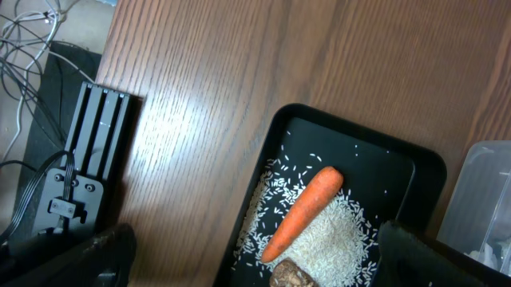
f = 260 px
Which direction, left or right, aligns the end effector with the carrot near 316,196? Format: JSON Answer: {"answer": "right"}
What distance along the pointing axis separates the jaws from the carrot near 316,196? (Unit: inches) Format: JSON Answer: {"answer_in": 6.1}
